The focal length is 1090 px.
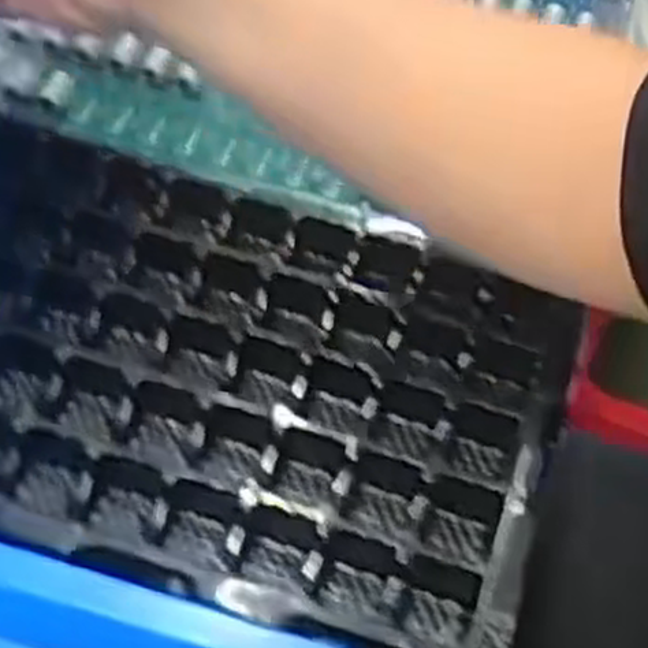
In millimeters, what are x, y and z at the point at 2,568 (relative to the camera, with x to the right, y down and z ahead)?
(-118, 90, 403)

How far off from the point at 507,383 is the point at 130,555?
19.2 centimetres

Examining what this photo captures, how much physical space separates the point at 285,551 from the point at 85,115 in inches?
10.88

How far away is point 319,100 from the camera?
1.402ft

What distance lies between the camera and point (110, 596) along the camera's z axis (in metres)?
0.395

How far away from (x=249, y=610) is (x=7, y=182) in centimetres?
25.0

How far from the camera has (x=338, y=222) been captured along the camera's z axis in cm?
54.1

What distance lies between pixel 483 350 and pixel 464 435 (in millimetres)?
40

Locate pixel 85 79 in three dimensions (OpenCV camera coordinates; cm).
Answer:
(-13.0, -13.3, 59.0)

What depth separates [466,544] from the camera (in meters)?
0.457

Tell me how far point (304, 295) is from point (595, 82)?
0.534ft

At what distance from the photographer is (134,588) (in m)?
0.396

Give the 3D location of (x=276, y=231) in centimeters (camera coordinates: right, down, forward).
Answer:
(-2.3, -4.5, 52.9)

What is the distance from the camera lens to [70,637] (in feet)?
1.303

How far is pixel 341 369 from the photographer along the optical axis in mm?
480

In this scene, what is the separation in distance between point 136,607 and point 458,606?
12.9cm

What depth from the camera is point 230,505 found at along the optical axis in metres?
0.439

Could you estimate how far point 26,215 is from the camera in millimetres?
525
